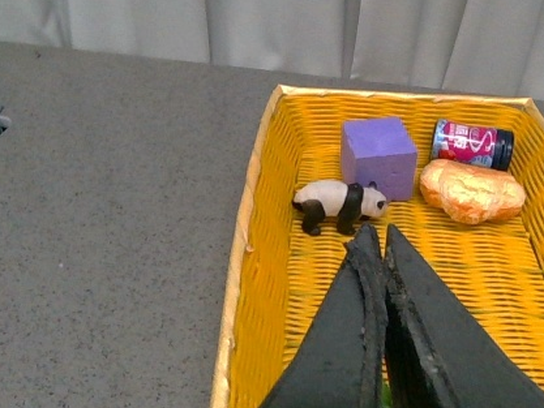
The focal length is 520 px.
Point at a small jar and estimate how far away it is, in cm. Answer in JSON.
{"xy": [484, 146], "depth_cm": 51.0}
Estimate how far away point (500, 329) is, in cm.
39.0
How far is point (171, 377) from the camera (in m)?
0.351
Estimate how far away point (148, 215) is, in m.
0.477
